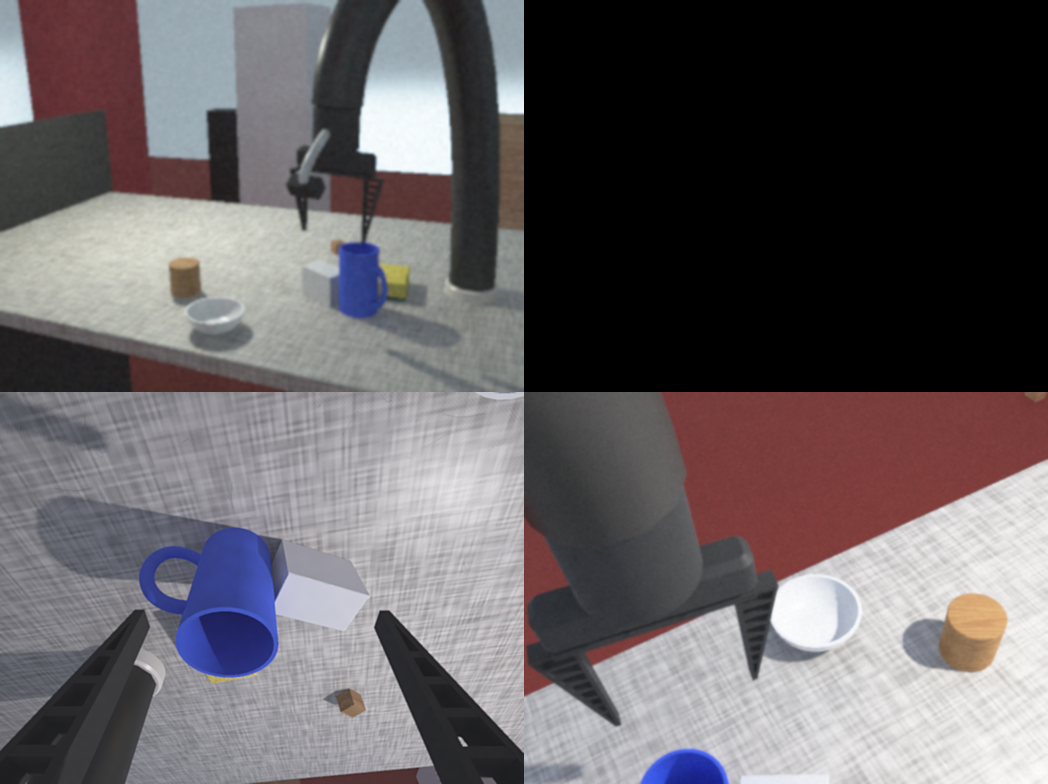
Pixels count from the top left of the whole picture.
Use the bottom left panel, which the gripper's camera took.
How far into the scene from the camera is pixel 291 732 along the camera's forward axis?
0.467m

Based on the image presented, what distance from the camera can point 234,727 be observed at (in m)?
0.452

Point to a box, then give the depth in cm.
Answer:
[316,587], 21.8 cm

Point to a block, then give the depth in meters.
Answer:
(351, 702), 0.380 meters

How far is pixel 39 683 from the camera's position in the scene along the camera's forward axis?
0.373m

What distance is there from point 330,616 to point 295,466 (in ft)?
0.413

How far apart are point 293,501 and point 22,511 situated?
22.8 centimetres

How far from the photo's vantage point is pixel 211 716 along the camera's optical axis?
43.0cm

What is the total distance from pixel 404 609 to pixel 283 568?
168 mm

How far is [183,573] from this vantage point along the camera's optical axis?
0.275 meters

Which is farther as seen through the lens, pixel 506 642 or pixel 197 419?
pixel 506 642

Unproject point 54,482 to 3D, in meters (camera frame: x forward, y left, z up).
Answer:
(0.221, 0.164, 0.084)

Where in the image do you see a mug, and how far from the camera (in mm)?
[222,588], 174 mm

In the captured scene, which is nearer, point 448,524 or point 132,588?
point 448,524

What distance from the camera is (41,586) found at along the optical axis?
0.918 ft

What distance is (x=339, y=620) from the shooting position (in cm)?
24.0

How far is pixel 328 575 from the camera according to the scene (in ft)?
0.749

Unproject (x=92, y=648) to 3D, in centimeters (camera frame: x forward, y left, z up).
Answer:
(33.5, 20.3, -7.3)

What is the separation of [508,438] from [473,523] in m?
0.068
